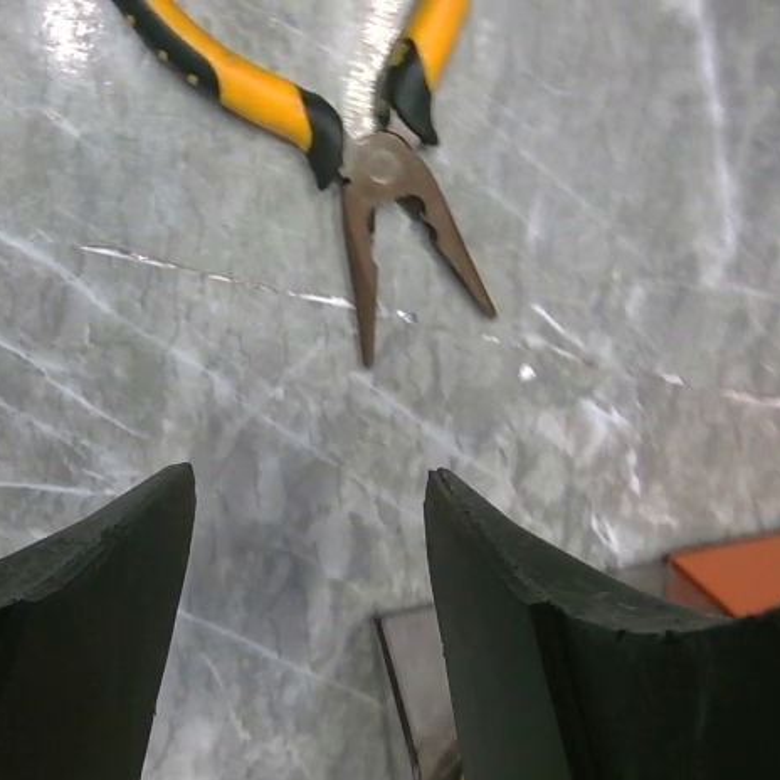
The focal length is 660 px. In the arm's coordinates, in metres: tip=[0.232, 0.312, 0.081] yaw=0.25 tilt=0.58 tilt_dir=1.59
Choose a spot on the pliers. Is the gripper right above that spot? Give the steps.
Pliers: pixel (342, 148)
Going straight down, the gripper lands at: (283, 390)
Gap right in the image ≈ 0.017 m
Gap up in the image ≈ 0.073 m
Image right, in the arm's axes = (cos(yaw), sin(yaw)) = (cos(0.25), sin(0.25)) = (0.969, 0.247)
Image up, in the arm's axes = (-sin(yaw), cos(yaw)) = (-0.247, 0.969)
Move = gap right × image right + gap up × image up = 0.017 × (0.969, 0.247) + 0.073 × (-0.247, 0.969) = (-0.002, 0.075) m
Goal = tip + move = (0.232, 0.312) + (-0.002, 0.075) = (0.230, 0.387) m
Length of the move = √((-0.002)² + 0.075²) = 0.075 m
Lined up (within 0.02 m)? 0.075 ≥ 0.02, so no
